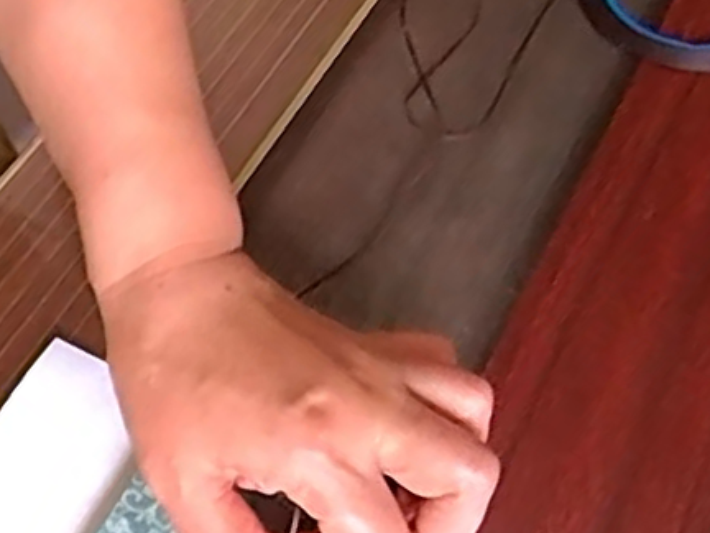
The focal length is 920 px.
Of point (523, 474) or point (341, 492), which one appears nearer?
point (341, 492)

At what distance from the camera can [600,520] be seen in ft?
1.04

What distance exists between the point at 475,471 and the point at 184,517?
89 mm

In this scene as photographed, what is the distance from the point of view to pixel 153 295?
0.29 meters

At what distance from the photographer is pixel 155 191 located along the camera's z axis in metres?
0.29

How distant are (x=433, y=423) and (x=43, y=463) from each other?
0.14m

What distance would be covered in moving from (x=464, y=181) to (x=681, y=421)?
0.12m

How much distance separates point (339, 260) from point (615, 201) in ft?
0.38

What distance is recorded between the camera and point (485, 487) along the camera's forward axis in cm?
28.4

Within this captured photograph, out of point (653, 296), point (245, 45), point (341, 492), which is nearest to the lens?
point (341, 492)

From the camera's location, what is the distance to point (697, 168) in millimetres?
388

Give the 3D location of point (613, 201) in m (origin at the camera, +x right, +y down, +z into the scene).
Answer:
(0.105, -0.027, 0.385)

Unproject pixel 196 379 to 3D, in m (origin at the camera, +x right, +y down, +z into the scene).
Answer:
(-0.048, 0.034, 0.275)

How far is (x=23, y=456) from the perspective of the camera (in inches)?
13.04

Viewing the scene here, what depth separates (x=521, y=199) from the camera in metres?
0.38

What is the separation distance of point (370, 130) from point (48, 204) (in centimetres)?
14.4

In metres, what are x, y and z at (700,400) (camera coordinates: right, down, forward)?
(0.124, 0.048, 0.343)

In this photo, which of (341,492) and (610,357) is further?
(610,357)

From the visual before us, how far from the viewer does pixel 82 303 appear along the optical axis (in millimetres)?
351

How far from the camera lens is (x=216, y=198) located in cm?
30.5

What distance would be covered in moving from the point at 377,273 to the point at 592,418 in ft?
0.32

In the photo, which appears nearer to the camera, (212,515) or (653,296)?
(212,515)

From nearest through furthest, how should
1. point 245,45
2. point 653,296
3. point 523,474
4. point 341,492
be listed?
point 341,492
point 523,474
point 653,296
point 245,45
